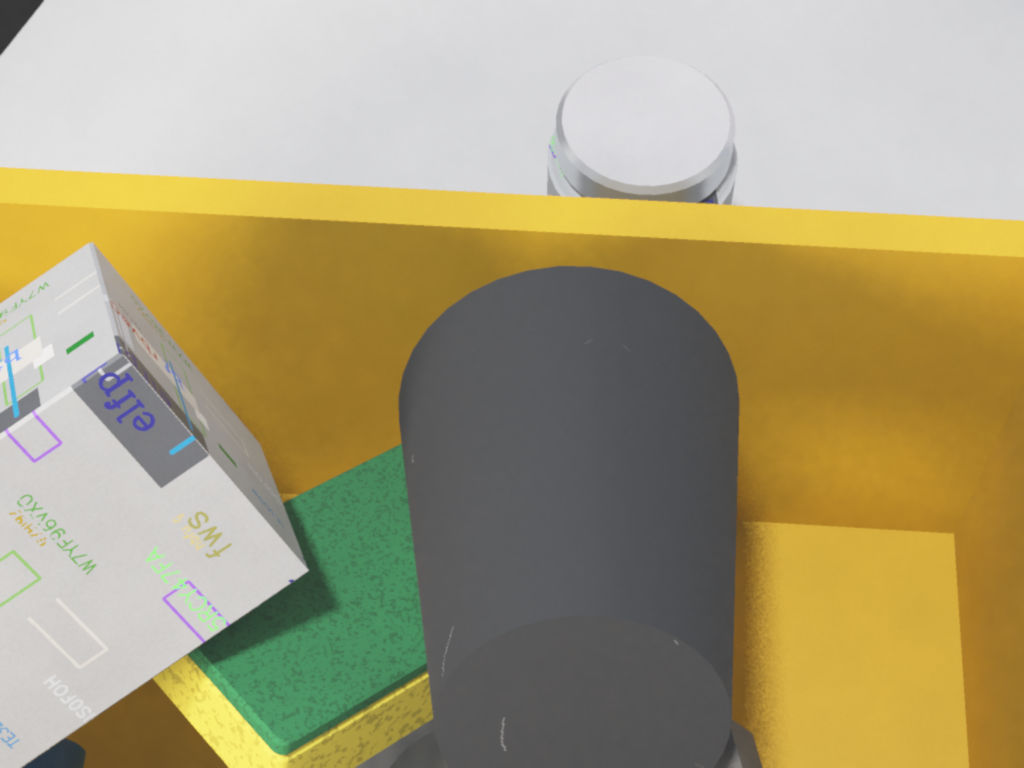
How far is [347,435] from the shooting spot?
596 millimetres

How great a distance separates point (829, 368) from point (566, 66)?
0.831 feet

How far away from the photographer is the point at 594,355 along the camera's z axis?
420 millimetres

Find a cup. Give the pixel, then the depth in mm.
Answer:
(574,523), 380 mm

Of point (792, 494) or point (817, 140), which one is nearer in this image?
point (792, 494)

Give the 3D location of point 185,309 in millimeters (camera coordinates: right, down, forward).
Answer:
(-99, -23, 536)

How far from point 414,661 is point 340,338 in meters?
0.124

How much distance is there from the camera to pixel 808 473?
1.954ft

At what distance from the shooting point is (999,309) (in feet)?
1.659

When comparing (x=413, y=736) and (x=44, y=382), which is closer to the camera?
(x=44, y=382)

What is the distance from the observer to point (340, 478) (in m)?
0.503

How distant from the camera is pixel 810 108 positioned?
0.731 metres

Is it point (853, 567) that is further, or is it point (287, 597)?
point (853, 567)

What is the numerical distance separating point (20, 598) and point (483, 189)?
1.129 ft

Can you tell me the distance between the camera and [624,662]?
368mm

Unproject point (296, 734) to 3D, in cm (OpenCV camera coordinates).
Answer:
(-5.3, 8.7, 43.6)

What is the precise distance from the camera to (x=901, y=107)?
0.731 meters

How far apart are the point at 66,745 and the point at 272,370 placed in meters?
0.132
